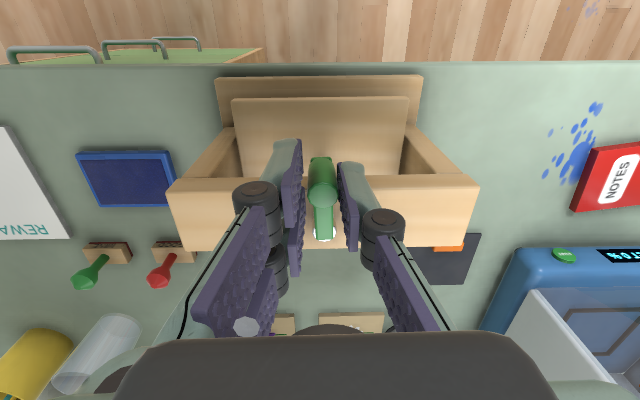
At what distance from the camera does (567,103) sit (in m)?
0.30

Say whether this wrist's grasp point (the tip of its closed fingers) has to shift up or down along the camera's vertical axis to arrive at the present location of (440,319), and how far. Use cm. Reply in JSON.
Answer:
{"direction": "down", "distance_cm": 3.0}

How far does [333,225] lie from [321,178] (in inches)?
2.16

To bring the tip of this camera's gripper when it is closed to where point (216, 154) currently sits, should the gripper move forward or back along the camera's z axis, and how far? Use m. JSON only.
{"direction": "forward", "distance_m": 0.095}

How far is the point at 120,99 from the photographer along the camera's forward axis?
29.0cm

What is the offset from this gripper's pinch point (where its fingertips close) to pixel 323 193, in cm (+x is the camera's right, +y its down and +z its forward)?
(0.1, -0.1, -0.2)

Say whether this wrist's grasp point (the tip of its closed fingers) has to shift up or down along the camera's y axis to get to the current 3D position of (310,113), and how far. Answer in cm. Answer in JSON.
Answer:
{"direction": "up", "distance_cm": 7.1}

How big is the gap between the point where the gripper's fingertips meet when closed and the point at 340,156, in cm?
13.5

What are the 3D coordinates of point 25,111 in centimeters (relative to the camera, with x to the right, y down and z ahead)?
(-30.6, -9.2, 29.4)

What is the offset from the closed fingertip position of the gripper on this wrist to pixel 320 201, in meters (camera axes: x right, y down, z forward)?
(0.000, 0.003, 0.000)

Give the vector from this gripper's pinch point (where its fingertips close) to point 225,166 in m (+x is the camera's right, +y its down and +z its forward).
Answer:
(-0.077, -0.025, 0.097)

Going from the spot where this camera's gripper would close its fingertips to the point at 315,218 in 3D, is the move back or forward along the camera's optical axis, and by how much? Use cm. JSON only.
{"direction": "forward", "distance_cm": 4.1}

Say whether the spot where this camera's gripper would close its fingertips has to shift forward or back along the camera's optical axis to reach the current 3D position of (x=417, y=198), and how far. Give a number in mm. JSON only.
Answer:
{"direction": "forward", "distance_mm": 50}

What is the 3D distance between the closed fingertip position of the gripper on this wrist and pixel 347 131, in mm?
132

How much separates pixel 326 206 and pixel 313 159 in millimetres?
33

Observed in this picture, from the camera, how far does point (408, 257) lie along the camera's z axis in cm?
8.8

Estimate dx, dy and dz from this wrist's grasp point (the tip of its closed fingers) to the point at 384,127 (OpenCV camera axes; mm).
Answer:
(56, -61, 115)

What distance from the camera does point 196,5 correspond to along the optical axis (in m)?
0.86

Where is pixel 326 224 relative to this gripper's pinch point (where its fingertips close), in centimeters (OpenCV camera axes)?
(0.4, 1.7, 4.3)
